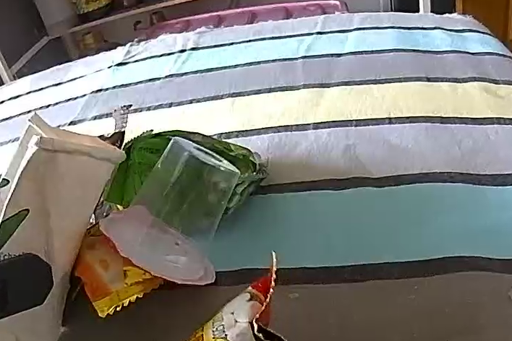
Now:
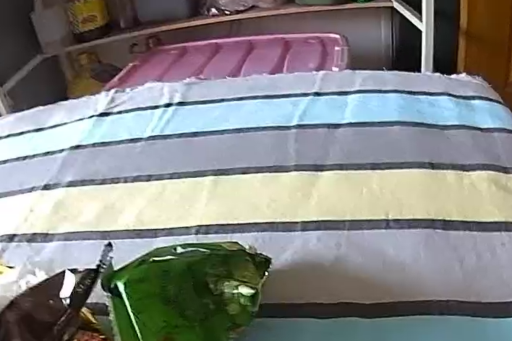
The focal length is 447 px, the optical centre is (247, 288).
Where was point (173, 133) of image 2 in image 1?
[189, 71]
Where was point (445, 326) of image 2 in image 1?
[449, 191]
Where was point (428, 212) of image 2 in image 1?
[426, 111]
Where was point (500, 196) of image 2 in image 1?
[492, 100]
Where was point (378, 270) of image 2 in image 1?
[385, 153]
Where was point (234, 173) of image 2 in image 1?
[248, 94]
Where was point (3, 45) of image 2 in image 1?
[9, 31]
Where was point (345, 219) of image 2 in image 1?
[352, 119]
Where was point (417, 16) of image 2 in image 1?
out of view
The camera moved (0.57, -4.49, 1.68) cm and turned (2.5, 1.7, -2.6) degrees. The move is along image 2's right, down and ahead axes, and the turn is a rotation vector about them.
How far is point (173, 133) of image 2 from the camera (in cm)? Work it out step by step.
Same point in image 1: (189, 71)
Lens distortion: too large to triangulate
Depth by eye ≈ 29.8 cm
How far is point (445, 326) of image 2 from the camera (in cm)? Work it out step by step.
Same point in image 1: (449, 191)
Lens distortion: too large to triangulate
Depth by eye ≈ 16.1 cm
